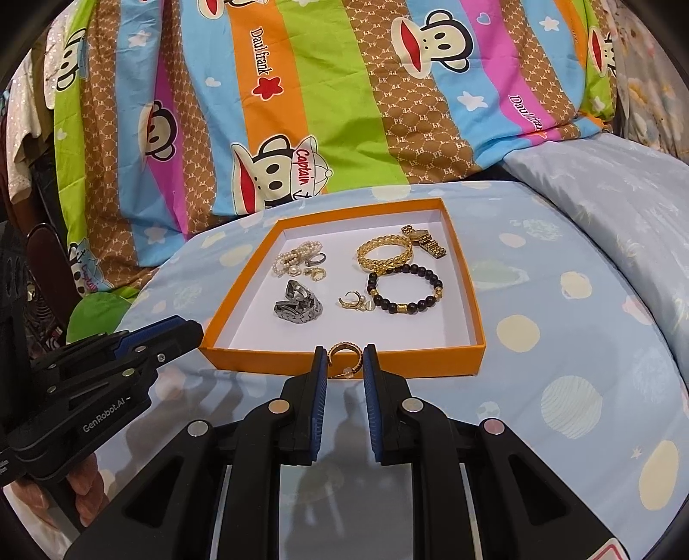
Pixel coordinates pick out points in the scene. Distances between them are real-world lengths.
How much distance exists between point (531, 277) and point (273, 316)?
242 mm

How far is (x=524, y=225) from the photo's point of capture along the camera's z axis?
0.257m

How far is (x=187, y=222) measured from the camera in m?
0.570

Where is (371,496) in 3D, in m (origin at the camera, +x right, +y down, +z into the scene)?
(0.014, 0.113, 0.113)

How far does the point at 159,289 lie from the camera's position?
1.160 feet

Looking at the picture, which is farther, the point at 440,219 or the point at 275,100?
the point at 275,100

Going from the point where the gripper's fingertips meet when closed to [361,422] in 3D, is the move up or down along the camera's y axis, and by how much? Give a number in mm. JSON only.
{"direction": "down", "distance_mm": 45}

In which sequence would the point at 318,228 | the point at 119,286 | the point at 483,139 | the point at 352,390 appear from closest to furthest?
the point at 352,390, the point at 318,228, the point at 483,139, the point at 119,286

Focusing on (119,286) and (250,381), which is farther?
(119,286)

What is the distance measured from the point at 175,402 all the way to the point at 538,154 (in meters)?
0.611

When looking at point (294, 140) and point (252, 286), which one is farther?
point (294, 140)

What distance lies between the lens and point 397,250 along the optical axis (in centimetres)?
27.6

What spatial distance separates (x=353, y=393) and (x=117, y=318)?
1.912 ft

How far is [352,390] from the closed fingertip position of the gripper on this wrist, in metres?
0.050

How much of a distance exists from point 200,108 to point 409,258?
60.5 centimetres

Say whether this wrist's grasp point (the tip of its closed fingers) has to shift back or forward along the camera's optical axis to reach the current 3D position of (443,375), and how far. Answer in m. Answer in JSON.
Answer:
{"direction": "forward", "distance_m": 0.027}

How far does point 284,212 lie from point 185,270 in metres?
0.189

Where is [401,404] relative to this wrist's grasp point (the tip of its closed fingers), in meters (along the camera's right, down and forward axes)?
(0.016, -0.001, -0.053)

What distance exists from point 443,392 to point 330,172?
467 millimetres

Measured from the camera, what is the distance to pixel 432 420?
68mm

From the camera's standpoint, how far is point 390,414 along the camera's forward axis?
0.075m

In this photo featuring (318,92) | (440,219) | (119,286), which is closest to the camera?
(440,219)

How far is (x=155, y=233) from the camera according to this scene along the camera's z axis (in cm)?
55.4

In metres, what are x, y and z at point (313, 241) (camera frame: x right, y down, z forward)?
(-0.041, -0.061, 0.331)

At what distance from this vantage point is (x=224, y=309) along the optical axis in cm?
22.6

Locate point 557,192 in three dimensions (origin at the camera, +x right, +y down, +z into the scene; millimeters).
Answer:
(279, -128, 252)

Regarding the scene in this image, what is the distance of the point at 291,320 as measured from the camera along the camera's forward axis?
23.0cm
